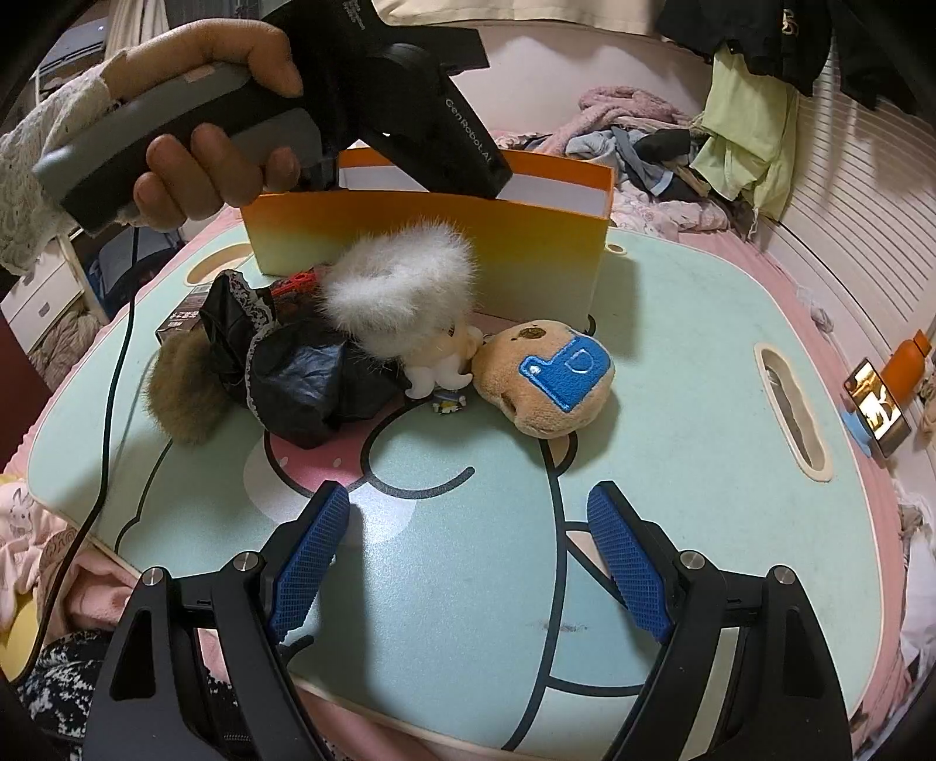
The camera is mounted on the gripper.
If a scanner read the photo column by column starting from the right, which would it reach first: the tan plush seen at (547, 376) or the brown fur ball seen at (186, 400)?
the tan plush
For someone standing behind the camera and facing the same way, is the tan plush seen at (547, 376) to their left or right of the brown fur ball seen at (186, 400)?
right
